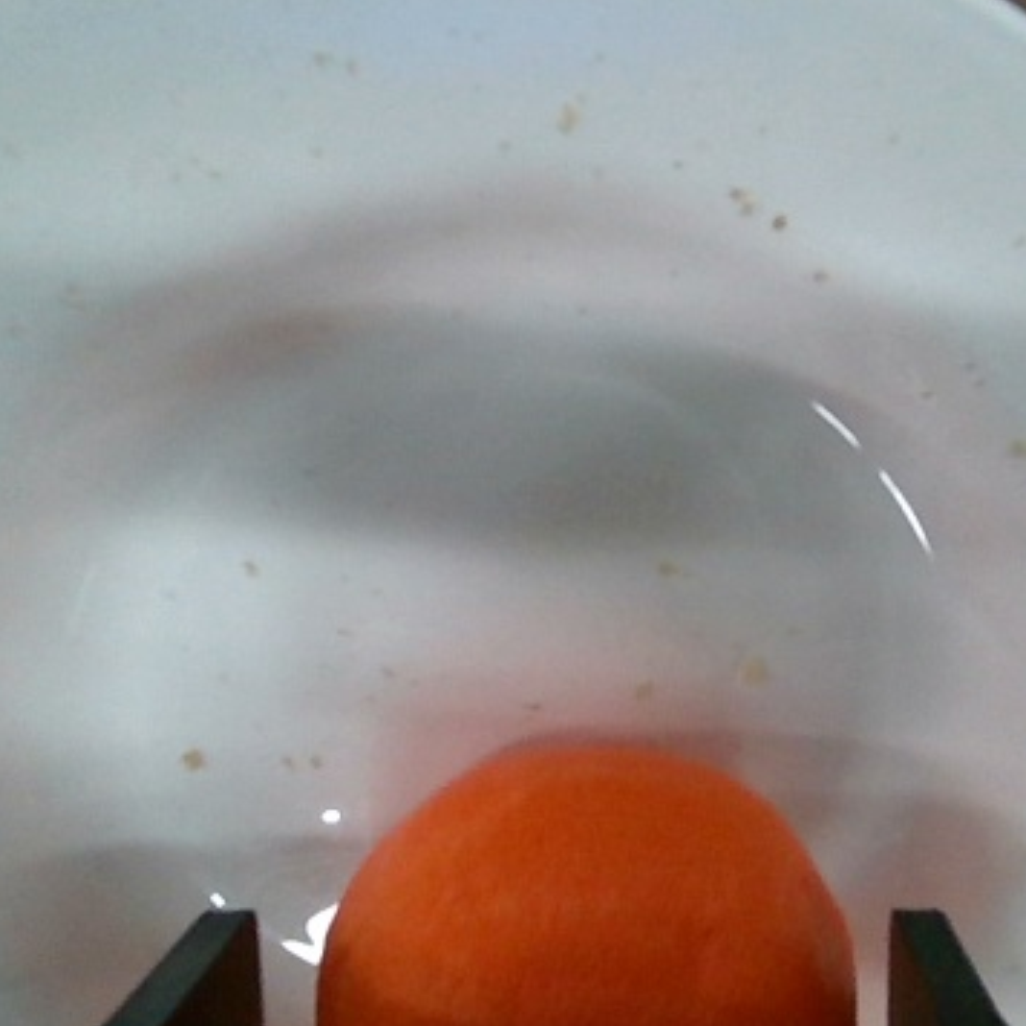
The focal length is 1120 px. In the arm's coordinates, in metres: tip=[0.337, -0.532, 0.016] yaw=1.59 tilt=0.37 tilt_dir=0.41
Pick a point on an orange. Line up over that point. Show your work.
Orange: at (589, 978)
Spot straight below the gripper: (564, 846)
Error right in the picture ≈ 0.000 m
Error up in the picture ≈ 0.022 m (measured in the arm's xy plane; from this camera angle, the point appears below the landing spot)
Picture right, in the arm's axes = (cos(yaw), sin(yaw)) = (cos(1.59), sin(1.59)) = (-0.019, 1.000)
Picture up, in the arm's axes = (-sin(yaw), cos(yaw)) = (-1.000, -0.019)
Move = error right * picture right + error up * picture up = 0.000 * (-0.019, 1.000) + 0.022 * (-1.000, -0.019) = (-0.022, 0.000) m
Goal = tip + move = (0.337, -0.532) + (-0.022, 0.000) = (0.315, -0.532) m
Distance to move = sqrt((-0.022)^2 + 0.000^2) = 0.022 m
Lined up before moving (within 0.02 m)? 0.022 >= 0.02, so no
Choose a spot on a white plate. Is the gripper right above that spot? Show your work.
White plate: at (338, 324)
Spot straight below the gripper: (564, 846)
Error right in the picture ≈ -0.024 m
Error up in the picture ≈ 0.088 m
Picture right, in the arm's axes = (cos(yaw), sin(yaw)) = (cos(1.59), sin(1.59)) = (-0.019, 1.000)
Picture up, in the arm's axes = (-sin(yaw), cos(yaw)) = (-1.000, -0.019)
Move = error right * picture right + error up * picture up = -0.024 * (-0.019, 1.000) + 0.088 * (-1.000, -0.019) = (-0.088, -0.026) m
Goal = tip + move = (0.337, -0.532) + (-0.088, -0.026) = (0.249, -0.558) m
Distance to move = sqrt((-0.088)^2 + (-0.026)^2) = 0.092 m
Lined up (within 0.02 m)? 0.092 >= 0.02, so no
